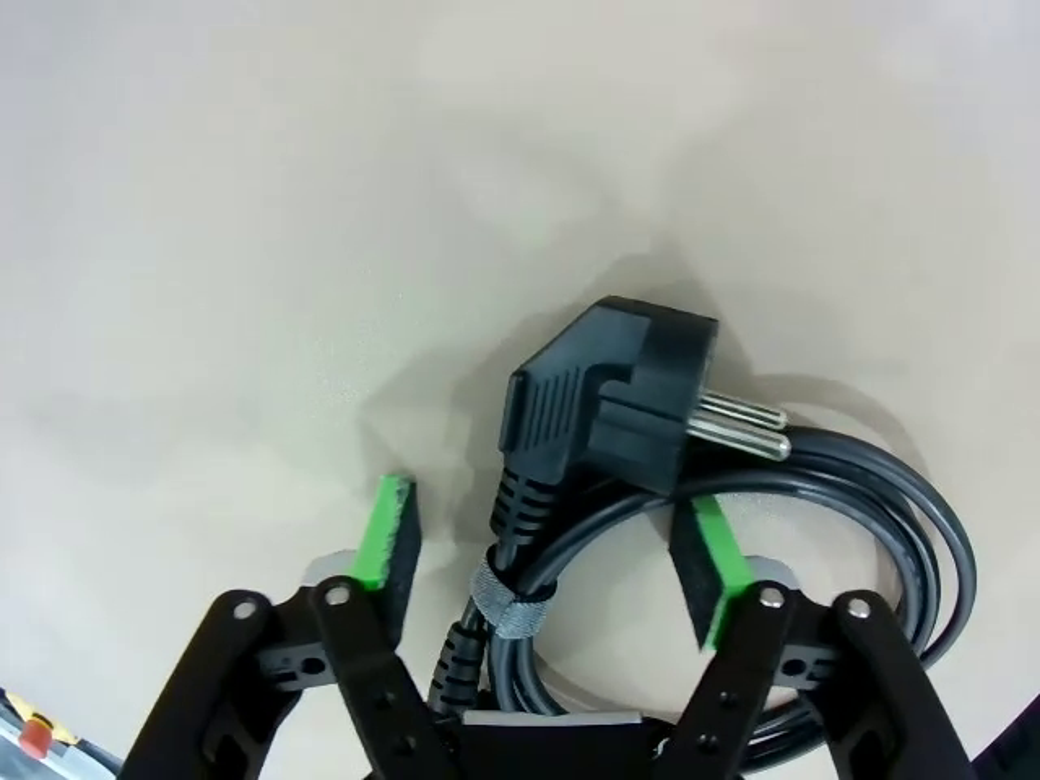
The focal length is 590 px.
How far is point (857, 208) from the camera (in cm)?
11.2
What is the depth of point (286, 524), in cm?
15.5
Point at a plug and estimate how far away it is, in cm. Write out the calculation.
Pixel: (611, 398)
Edges: (586, 311), (645, 490)
Size in the image = √((645 − 586)² + (490 − 311)²) = 188 px
Real size ≈ 3.6 cm
Distance = focal length × real size ÷ size in the image = 590 × 3.6 ÷ 188 = 11.3 cm
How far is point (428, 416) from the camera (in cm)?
13.8
